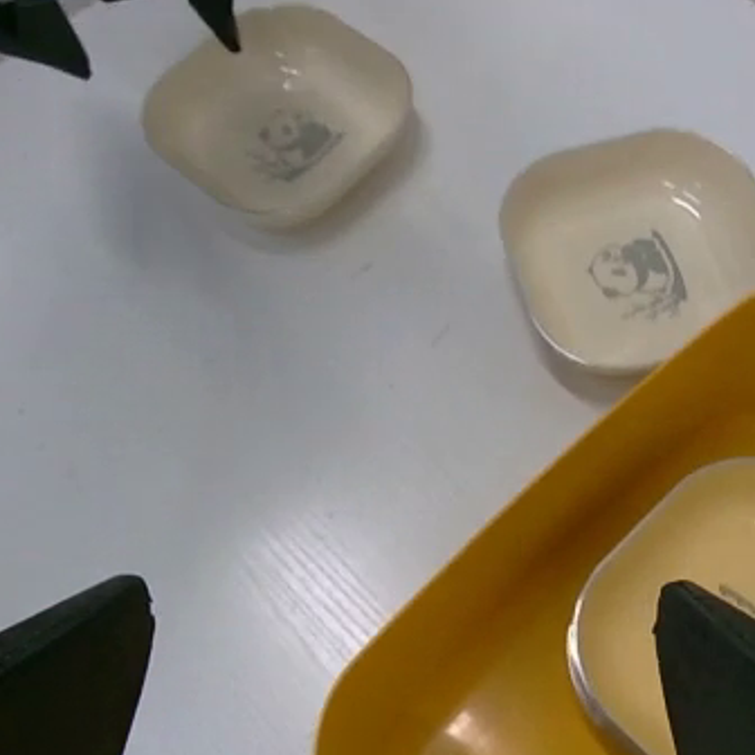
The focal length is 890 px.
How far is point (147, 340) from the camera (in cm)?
50.8
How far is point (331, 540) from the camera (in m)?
0.458
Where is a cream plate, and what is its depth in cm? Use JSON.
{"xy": [275, 126], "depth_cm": 55.6}
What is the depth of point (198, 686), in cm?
43.5
